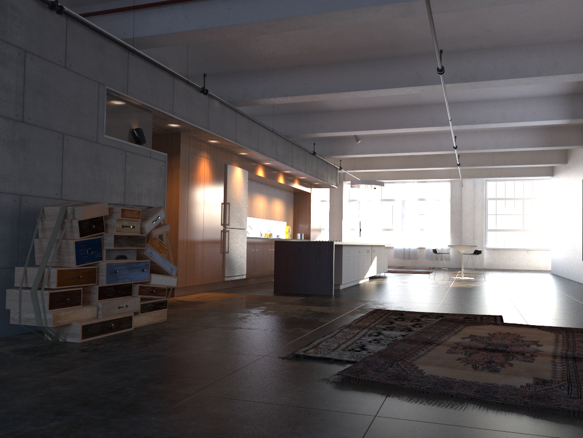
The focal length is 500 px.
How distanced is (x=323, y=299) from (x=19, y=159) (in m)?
4.90

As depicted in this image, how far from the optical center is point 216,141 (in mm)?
8981

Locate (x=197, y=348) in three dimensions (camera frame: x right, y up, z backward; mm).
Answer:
(-976, -1006, -4280)

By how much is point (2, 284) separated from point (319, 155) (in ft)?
32.7

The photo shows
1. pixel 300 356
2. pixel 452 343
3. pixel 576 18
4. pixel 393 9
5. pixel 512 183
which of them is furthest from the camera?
pixel 512 183

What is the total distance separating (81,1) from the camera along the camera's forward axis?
255 inches

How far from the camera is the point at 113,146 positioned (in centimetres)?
606

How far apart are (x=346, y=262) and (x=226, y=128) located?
3.67m

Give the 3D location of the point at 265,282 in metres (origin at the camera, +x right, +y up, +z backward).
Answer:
(-1.10, -1.22, -11.75)

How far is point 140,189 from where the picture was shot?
6.56 m

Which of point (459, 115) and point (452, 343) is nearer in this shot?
point (452, 343)

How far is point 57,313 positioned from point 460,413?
341 centimetres

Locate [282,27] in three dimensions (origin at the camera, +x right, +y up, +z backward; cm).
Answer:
(-37, 240, -598)

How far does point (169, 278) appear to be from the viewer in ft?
19.4

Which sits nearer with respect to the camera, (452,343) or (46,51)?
(452,343)

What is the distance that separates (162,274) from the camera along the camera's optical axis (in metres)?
5.96

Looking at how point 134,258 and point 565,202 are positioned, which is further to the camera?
point 565,202

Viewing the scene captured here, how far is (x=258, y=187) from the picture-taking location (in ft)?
41.7

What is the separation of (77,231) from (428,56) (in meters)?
5.99

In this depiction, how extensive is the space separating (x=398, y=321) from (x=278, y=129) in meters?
7.23

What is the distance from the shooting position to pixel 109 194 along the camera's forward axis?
19.7ft

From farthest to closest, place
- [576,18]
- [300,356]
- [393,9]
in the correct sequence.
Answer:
[576,18] > [393,9] > [300,356]

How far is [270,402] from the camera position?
9.39 ft
